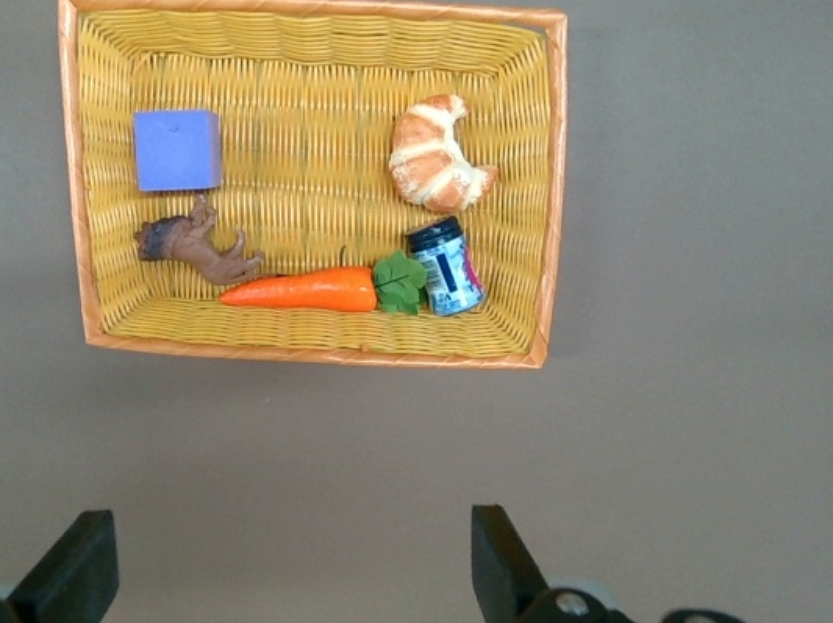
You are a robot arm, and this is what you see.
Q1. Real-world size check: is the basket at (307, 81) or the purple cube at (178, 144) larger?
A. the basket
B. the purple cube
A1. A.

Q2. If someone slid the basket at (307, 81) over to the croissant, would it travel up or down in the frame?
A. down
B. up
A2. A.

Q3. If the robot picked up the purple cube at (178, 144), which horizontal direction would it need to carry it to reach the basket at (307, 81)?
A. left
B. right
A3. B.

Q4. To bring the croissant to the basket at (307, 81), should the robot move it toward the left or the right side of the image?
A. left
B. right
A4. A.

